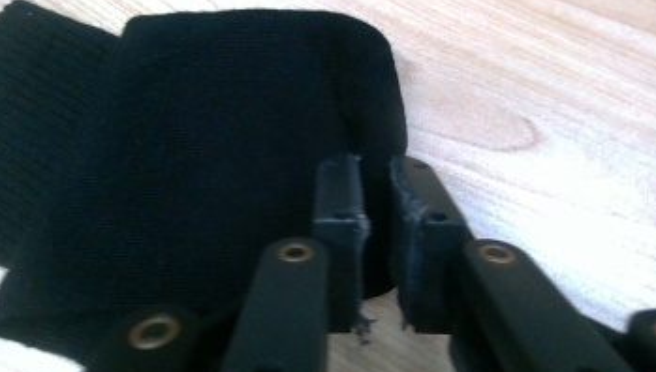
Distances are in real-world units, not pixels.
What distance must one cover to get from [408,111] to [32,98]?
0.112 m

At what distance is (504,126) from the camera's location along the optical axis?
4.70 inches

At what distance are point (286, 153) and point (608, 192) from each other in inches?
3.55

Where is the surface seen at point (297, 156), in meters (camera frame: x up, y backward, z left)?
(0.007, -0.098, 0.007)

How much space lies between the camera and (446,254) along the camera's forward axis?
0.242ft

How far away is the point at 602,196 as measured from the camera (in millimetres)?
113

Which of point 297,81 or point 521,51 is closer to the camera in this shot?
point 297,81

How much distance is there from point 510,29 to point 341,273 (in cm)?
10.1

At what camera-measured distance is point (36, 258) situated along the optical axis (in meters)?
0.091

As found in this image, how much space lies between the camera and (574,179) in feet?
0.376

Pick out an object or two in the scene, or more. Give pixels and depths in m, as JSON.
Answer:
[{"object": "folded sock", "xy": [215, 153], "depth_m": 0.097}]

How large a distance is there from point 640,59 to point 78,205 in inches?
6.45

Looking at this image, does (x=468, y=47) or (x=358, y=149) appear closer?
(x=358, y=149)

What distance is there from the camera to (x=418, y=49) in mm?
127

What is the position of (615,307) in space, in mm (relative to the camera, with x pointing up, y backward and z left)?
(-31, -105, -74)

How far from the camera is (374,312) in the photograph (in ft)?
0.340

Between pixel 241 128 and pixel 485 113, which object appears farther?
pixel 485 113

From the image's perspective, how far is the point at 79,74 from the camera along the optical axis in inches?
4.91
